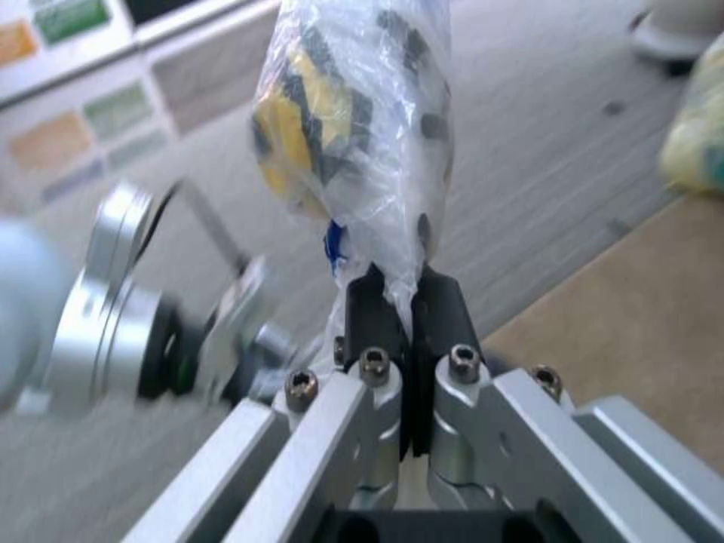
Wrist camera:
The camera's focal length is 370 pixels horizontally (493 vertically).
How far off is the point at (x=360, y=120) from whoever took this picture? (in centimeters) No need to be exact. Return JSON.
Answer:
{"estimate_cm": 11}
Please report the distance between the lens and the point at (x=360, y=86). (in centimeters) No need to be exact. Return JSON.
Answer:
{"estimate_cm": 12}
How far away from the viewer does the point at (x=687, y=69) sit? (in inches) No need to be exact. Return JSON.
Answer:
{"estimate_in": 47}
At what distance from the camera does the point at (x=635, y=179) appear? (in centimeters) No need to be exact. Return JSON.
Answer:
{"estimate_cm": 95}
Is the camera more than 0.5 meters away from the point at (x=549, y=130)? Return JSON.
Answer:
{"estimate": true}
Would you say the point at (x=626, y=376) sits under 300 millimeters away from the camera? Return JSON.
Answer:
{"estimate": false}
